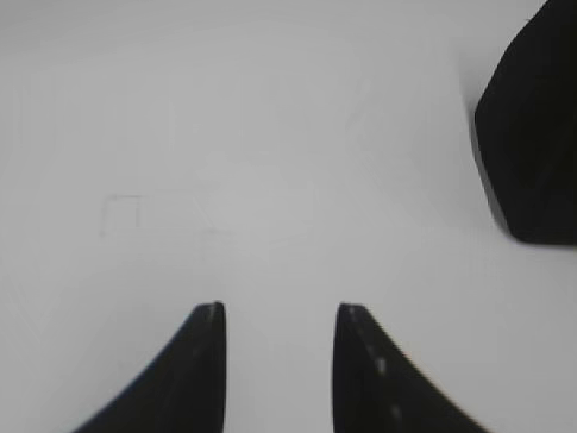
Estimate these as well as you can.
**Question:** Would you say pixel (264,123) lies more than 100 centimeters from where the camera is?
**Answer:** no

**Question:** Tell me the distance between the camera and pixel (200,221). Report lengths in cm. A rough figure will do.
**Answer:** 41 centimeters

**Question:** Please report the distance between the lens and pixel (71,370). Report lengths in cm. A rough figure will do.
**Answer:** 34 centimeters

